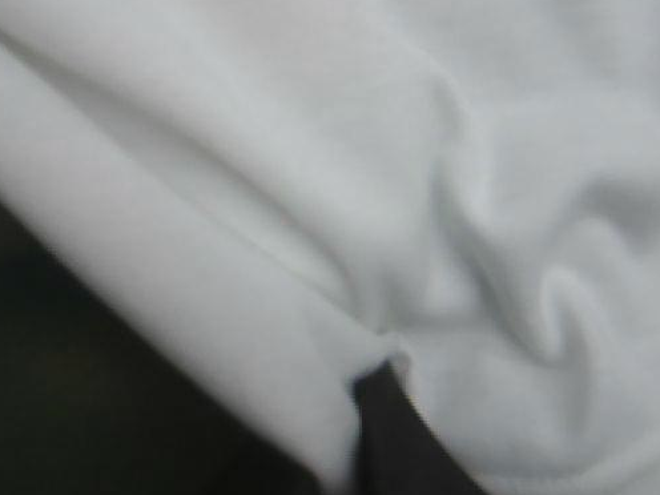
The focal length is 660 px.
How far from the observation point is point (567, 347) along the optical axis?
12.7cm

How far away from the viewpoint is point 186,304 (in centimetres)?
10.7

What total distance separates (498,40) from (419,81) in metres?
0.015

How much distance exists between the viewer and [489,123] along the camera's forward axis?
0.114 m

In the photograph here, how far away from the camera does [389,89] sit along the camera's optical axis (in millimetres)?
109

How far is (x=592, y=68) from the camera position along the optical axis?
114 mm

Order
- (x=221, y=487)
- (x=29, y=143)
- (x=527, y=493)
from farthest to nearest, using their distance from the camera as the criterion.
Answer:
(x=527, y=493), (x=29, y=143), (x=221, y=487)

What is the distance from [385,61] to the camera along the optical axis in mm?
108

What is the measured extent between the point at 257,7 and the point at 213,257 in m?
0.040

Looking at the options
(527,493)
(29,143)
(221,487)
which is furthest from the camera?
(527,493)

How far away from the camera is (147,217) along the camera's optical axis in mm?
105

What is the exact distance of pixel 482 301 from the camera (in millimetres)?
122

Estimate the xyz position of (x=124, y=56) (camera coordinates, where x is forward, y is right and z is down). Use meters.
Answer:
(0.099, -0.031, -0.029)

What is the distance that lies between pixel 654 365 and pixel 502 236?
0.046 metres

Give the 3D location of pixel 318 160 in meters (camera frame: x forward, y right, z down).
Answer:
(0.109, -0.002, -0.015)

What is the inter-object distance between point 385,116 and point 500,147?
2.2cm

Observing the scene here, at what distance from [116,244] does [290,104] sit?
3.6 centimetres

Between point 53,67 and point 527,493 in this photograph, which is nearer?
point 53,67

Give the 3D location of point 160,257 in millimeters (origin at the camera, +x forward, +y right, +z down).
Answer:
(106, -27, 2)

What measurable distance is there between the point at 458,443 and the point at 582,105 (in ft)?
0.218

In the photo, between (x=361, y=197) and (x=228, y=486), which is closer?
(x=228, y=486)

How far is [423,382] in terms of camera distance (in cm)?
12.4
